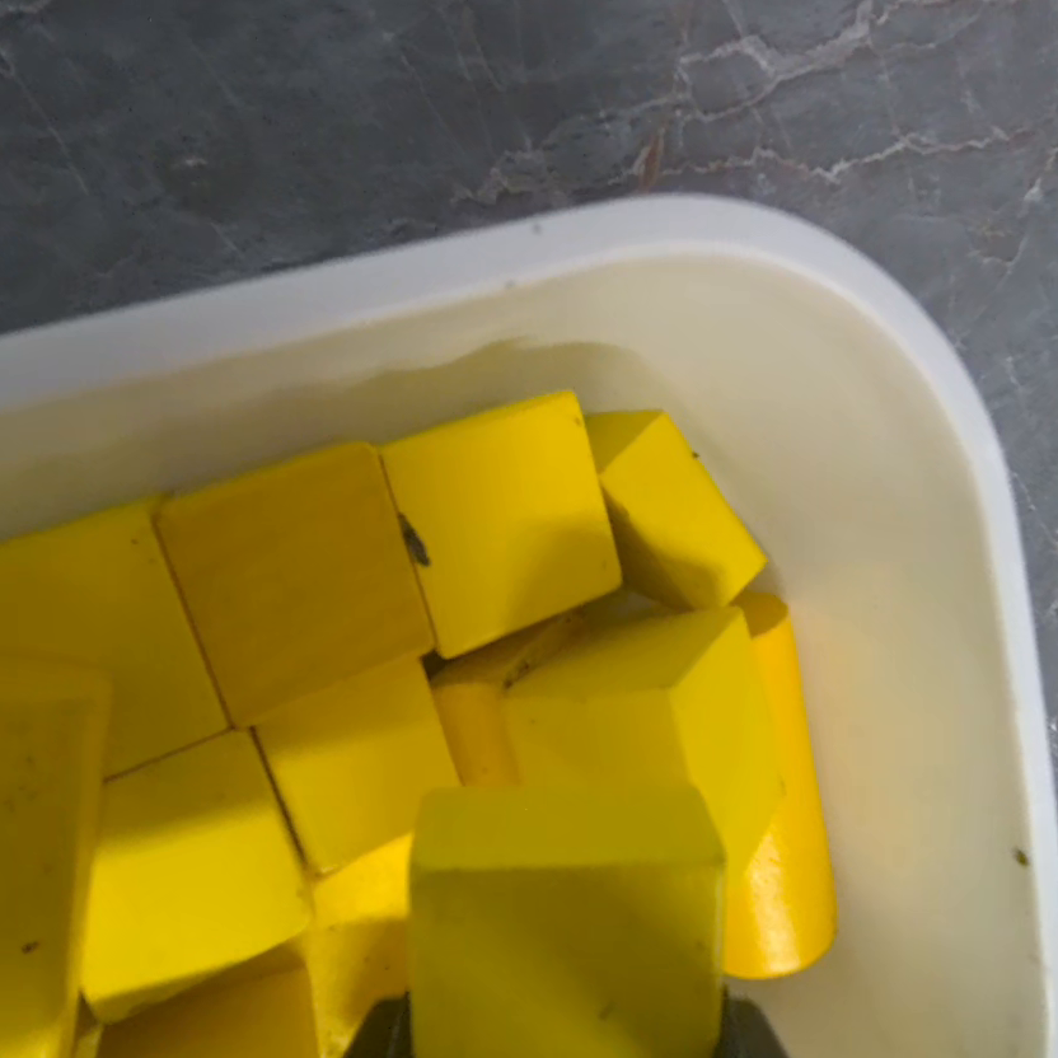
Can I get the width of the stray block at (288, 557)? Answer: 2.9 centimeters.
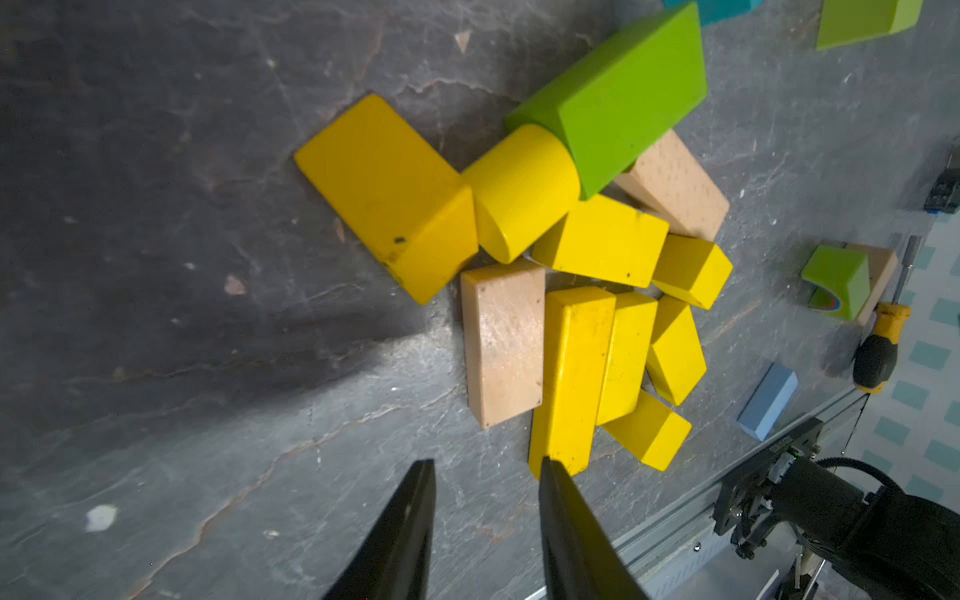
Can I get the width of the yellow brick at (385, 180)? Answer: 2.9 centimeters.
